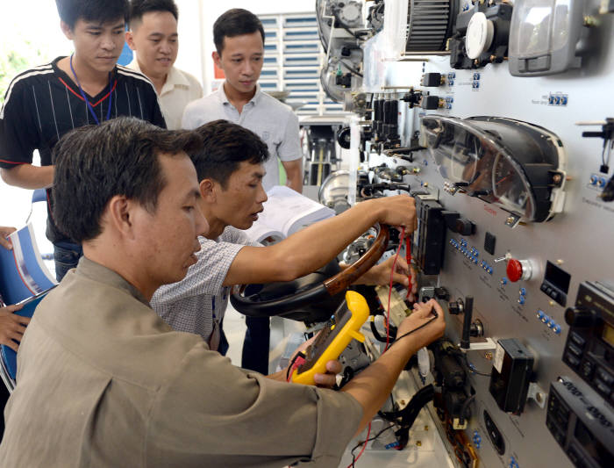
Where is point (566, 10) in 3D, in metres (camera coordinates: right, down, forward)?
(0.44, -0.38, 0.78)

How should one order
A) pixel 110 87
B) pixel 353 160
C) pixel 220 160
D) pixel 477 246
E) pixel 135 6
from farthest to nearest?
pixel 353 160
pixel 135 6
pixel 110 87
pixel 220 160
pixel 477 246

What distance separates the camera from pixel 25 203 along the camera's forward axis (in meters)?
5.32

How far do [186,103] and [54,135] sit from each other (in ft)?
3.57

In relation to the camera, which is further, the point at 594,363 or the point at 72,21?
the point at 72,21

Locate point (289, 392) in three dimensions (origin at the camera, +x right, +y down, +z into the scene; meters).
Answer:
(-0.03, 0.29, 0.85)

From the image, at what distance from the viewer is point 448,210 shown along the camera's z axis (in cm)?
147

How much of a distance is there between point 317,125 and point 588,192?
4.24 m

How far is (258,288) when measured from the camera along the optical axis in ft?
7.01

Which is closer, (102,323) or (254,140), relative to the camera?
(102,323)

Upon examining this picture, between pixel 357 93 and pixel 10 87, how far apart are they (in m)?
1.73

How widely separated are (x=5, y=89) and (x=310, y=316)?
152cm

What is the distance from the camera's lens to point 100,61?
72.4 inches

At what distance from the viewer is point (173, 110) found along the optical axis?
278 cm

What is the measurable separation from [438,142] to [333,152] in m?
3.80

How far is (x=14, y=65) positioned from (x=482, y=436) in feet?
18.3

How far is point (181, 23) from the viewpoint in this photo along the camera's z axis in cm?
711

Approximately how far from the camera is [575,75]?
82 cm

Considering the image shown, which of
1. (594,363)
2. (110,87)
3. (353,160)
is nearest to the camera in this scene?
(594,363)

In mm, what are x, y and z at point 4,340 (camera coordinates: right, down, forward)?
(-861, 302, 1323)

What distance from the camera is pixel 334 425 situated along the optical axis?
35.6 inches

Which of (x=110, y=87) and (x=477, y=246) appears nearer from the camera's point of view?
(x=477, y=246)

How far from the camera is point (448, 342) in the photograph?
1471mm
